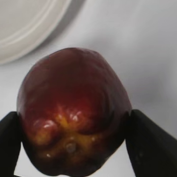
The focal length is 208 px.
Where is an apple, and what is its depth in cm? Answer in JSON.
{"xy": [74, 101], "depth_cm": 8.9}
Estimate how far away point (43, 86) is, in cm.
9.7
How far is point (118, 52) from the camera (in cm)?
19.5
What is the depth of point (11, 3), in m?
0.180
